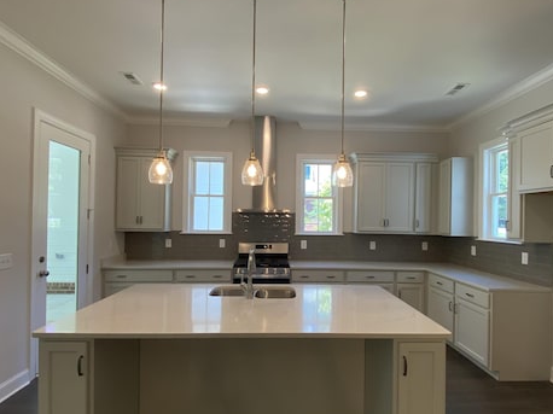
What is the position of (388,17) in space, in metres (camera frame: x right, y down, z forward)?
(0.76, -1.28, 2.42)

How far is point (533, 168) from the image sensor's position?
292 centimetres

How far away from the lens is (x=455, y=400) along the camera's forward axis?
275 centimetres

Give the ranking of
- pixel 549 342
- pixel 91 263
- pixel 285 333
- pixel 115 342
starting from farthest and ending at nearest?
1. pixel 91 263
2. pixel 549 342
3. pixel 115 342
4. pixel 285 333

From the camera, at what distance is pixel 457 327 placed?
3672 millimetres

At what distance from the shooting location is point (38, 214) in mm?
3138

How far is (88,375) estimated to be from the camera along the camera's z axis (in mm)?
1849

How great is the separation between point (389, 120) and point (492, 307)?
2718 millimetres

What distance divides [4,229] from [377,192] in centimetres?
395

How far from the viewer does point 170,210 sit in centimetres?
487

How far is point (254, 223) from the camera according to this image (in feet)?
16.2

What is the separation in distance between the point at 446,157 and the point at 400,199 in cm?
106

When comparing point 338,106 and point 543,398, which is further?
point 338,106

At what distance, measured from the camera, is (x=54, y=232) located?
344cm

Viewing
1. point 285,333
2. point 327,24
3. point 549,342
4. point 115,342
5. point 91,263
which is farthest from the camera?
point 91,263

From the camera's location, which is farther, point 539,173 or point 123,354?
point 539,173

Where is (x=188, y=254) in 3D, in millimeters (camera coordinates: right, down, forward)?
(-1198, 654, 4912)

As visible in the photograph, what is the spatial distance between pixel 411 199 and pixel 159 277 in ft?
10.9

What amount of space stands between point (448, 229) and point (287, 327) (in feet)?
10.9

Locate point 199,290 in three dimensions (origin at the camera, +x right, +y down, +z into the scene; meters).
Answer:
(-0.59, 0.65, 2.76)

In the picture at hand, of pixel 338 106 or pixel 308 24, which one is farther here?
pixel 338 106

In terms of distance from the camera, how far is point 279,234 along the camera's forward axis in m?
4.95

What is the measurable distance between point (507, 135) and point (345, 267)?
223 cm
